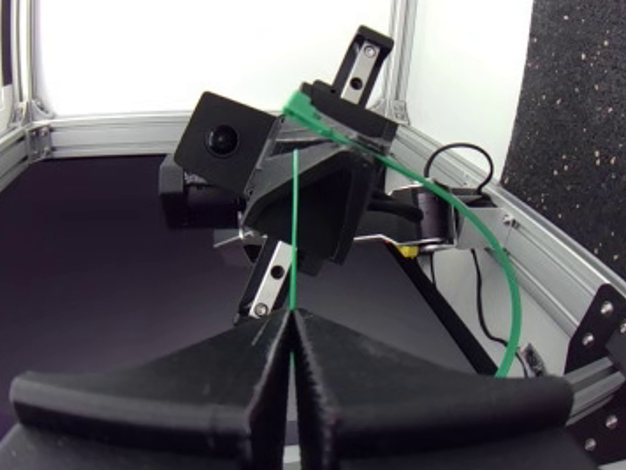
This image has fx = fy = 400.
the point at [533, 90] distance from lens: 0.41 m.
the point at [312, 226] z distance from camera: 0.17 m.
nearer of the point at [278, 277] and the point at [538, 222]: The point at [278, 277].
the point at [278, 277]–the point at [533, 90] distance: 0.41 m.
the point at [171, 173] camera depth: 0.26 m.
